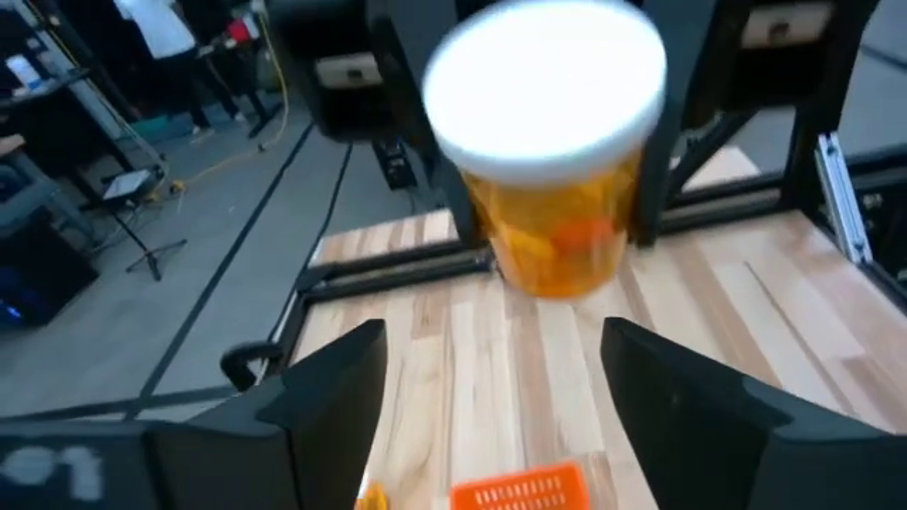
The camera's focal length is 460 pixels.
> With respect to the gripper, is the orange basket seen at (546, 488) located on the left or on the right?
Right
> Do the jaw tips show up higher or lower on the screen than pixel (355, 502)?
Higher
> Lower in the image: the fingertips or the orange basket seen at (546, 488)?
The orange basket seen at (546, 488)
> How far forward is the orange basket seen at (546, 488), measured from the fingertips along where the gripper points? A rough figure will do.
21 cm
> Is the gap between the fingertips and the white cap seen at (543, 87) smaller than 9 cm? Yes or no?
Yes
